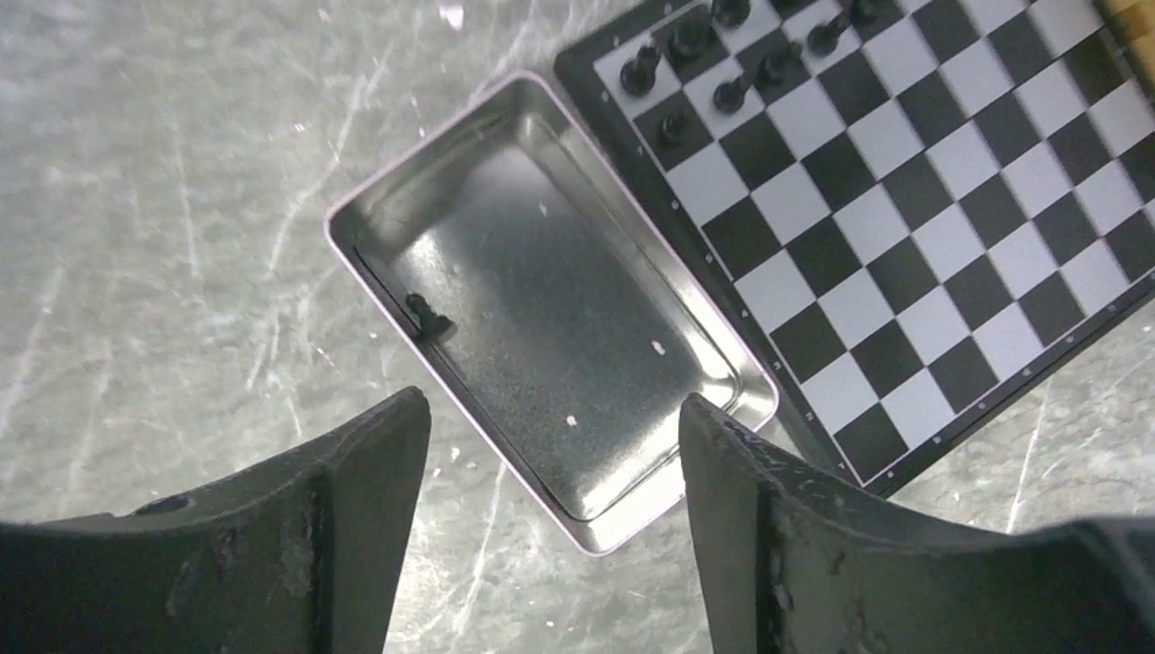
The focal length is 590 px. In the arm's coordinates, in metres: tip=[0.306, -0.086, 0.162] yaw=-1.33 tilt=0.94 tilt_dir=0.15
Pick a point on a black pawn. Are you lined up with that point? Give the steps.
Black pawn: pixel (639, 68)
Going straight down, the gripper lands at: (528, 377)
Offset right in the picture ≈ 0.050 m
Offset up in the picture ≈ 0.152 m
Picture right, in the arm's axes = (cos(yaw), sin(yaw)) = (cos(-1.33), sin(-1.33)) = (0.238, -0.971)
Picture up, in the arm's axes = (-sin(yaw), cos(yaw)) = (0.971, 0.238)
Move = offset right × picture right + offset up × picture up = 0.050 × (0.238, -0.971) + 0.152 × (0.971, 0.238) = (0.159, -0.012) m
Target = tip + move = (0.306, -0.086) + (0.159, -0.012) = (0.465, -0.098) m
Distance to move = √(0.159² + (-0.012)²) = 0.159 m
Lined up (within 0.02 m)? 0.159 ≥ 0.02, so no
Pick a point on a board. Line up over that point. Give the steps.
Board: pixel (903, 214)
Going straight down, the gripper lands at: (528, 377)
Offset right in the picture ≈ 0.195 m
Offset up in the picture ≈ 0.088 m
Picture right, in the arm's axes = (cos(yaw), sin(yaw)) = (cos(-1.33), sin(-1.33)) = (0.238, -0.971)
Picture up, in the arm's axes = (-sin(yaw), cos(yaw)) = (0.971, 0.238)
Move = offset right × picture right + offset up × picture up = 0.195 × (0.238, -0.971) + 0.088 × (0.971, 0.238) = (0.132, -0.168) m
Target = tip + move = (0.306, -0.086) + (0.132, -0.168) = (0.438, -0.254) m
Distance to move = √(0.132² + (-0.168)²) = 0.214 m
Lined up before moving (within 0.02 m)? 0.214 ≥ 0.02, so no
